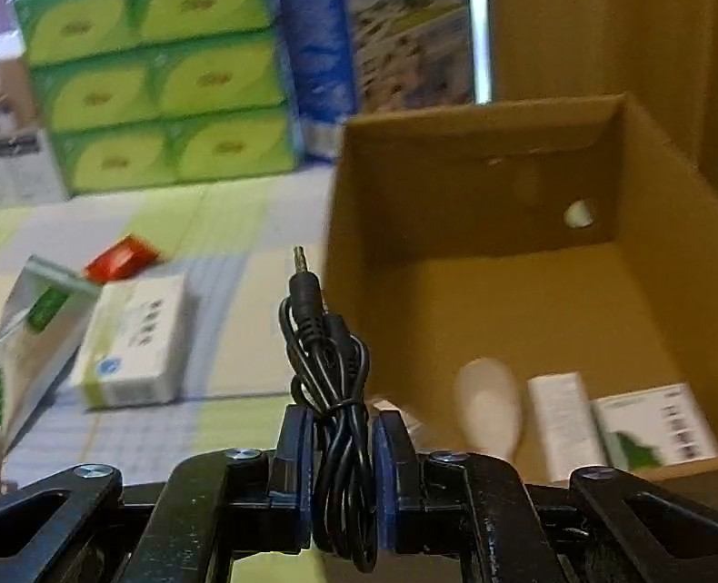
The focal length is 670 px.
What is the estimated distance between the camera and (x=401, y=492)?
98mm

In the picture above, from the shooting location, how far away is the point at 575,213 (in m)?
0.520

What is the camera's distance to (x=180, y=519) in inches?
3.05

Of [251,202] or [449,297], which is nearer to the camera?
[449,297]

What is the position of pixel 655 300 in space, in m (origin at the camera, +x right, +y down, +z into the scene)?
(0.211, 0.008, 0.453)

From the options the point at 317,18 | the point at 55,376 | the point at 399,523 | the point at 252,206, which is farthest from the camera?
the point at 252,206

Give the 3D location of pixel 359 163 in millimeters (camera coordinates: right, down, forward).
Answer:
(1, -94, 497)

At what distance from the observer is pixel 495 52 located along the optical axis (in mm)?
770

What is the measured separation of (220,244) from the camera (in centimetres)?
61.6

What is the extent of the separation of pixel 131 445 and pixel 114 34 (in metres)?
0.414

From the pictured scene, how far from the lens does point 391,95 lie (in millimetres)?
679

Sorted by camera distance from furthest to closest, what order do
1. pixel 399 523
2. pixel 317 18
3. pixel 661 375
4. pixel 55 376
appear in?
pixel 317 18, pixel 55 376, pixel 661 375, pixel 399 523

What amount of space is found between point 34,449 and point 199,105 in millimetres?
389

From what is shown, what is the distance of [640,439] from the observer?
333mm

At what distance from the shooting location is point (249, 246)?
1.989ft

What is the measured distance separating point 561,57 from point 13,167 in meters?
0.667

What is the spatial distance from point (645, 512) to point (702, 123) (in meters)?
0.898

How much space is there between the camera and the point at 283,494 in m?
0.096

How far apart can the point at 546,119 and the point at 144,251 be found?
361 mm

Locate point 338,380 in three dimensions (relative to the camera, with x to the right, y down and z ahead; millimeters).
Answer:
(-4, 19, 146)

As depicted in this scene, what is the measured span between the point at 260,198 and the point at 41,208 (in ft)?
0.897

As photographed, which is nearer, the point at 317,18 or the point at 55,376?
the point at 55,376

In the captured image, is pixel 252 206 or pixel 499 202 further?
pixel 252 206
